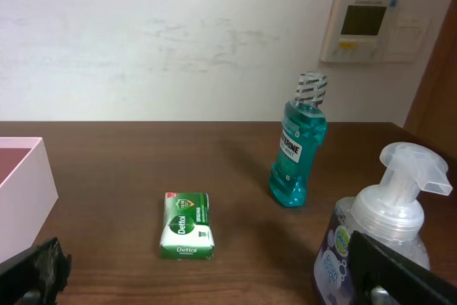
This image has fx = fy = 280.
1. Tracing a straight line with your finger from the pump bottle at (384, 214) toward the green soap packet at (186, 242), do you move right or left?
Left.
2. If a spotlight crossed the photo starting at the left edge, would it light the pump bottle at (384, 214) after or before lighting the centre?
After.
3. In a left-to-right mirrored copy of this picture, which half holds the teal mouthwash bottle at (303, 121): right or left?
Left.
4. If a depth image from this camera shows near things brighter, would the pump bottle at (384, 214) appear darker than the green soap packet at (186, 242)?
No.
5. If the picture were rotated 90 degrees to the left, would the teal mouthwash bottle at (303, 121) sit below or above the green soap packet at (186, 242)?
Above.
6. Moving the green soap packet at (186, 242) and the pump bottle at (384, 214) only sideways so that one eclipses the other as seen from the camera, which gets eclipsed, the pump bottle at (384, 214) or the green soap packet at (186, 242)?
The green soap packet.
